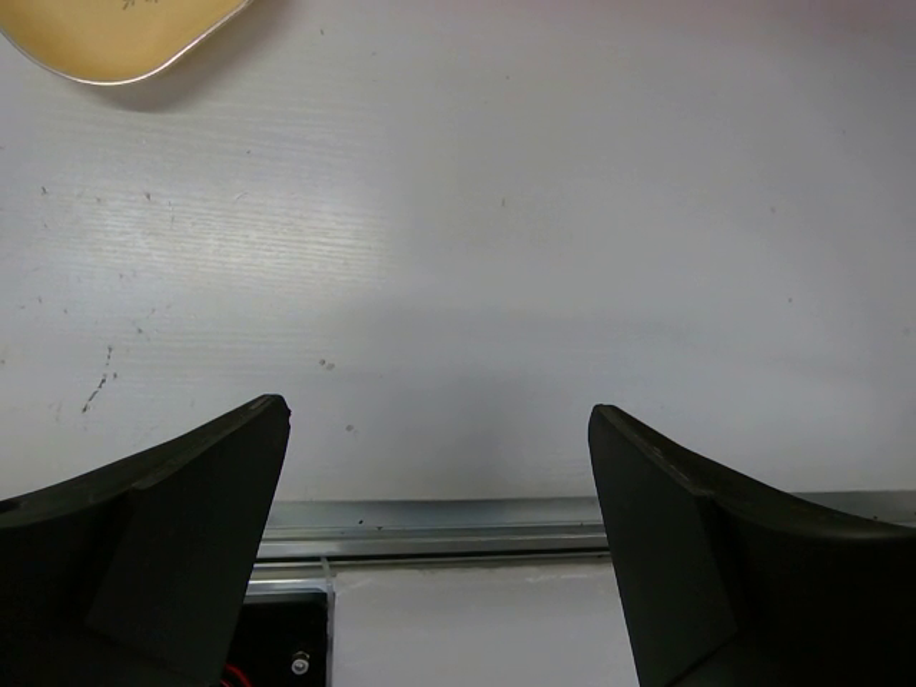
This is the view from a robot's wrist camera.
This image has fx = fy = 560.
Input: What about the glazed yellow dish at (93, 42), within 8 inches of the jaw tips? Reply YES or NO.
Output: NO
